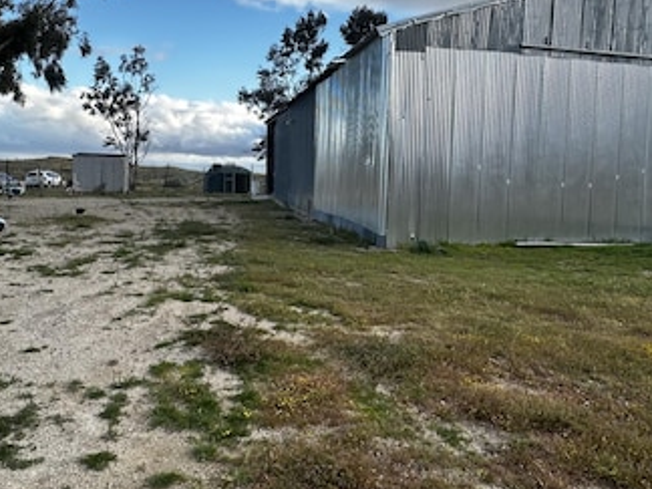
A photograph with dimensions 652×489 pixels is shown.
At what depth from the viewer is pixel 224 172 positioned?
108 ft

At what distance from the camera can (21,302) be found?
6.31m

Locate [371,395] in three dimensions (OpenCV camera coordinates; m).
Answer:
(0.29, 1.00, 3.85)

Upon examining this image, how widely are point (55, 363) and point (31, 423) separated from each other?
111 cm

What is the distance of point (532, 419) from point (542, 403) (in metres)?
0.23

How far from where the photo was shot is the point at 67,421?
346cm

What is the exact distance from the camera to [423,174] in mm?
10568

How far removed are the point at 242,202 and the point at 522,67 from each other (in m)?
15.6

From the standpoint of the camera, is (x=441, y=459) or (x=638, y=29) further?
(x=638, y=29)

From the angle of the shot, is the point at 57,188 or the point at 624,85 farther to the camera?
the point at 57,188

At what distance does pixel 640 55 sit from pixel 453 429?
11.2 meters

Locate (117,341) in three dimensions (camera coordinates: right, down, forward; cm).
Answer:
(-187, 84, 499)

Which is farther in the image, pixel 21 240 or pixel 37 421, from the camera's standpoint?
pixel 21 240

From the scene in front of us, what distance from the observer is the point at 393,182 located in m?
10.4

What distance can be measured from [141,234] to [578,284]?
902cm

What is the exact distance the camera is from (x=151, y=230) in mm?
13308

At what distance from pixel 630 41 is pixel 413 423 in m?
11.2

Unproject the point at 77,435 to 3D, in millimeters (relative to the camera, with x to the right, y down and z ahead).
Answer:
(-1446, 1094, 3274)

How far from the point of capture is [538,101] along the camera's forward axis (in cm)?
1106

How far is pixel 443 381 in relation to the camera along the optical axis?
13.3 ft

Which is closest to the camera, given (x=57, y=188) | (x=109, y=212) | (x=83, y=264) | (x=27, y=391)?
(x=27, y=391)

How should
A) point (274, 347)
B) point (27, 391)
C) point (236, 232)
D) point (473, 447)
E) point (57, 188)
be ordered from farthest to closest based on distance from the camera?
point (57, 188), point (236, 232), point (274, 347), point (27, 391), point (473, 447)

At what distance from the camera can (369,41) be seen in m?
10.9
